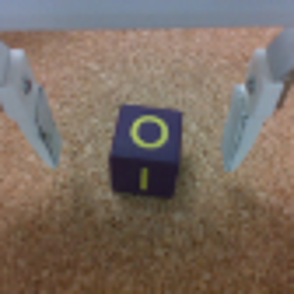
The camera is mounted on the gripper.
What depth would a depth sensor at the camera report for the purple block at pixel x=148, y=155? 17.6 centimetres
The purple block at pixel x=148, y=155 width? 3.2 centimetres
